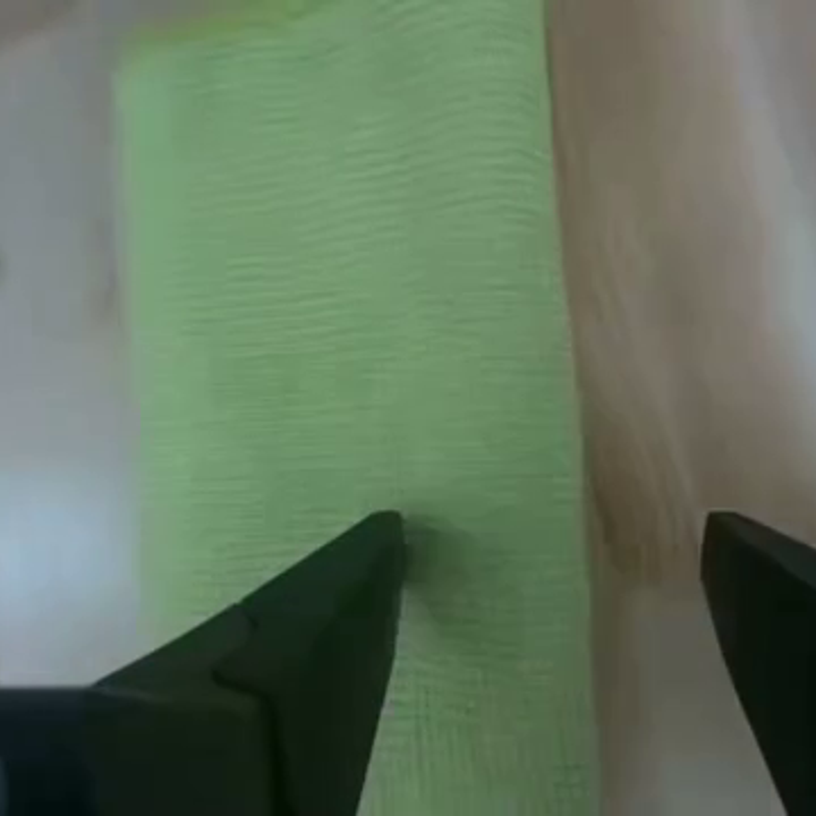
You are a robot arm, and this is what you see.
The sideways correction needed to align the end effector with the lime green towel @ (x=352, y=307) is 0.034 m to the left.
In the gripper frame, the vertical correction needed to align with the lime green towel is 0.027 m up.
